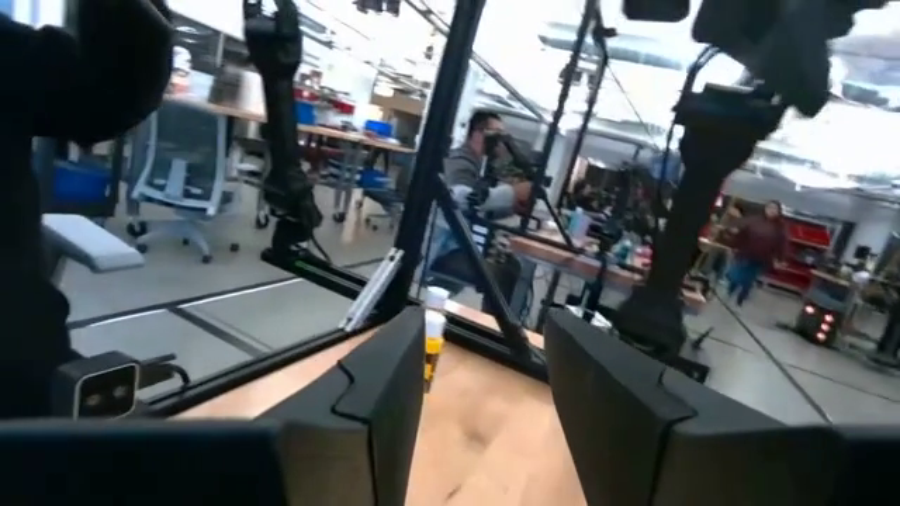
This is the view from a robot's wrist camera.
The white cap at pixel [436, 321] — how far ahead of the fingertips along the approach axis?
A. 0.157 m B. 0.335 m C. 0.714 m
B
Which way is the white cap at pixel [436, 321] from the fingertips, left or right, and how far?
A. right by 0.023 m B. left by 0.023 m
B
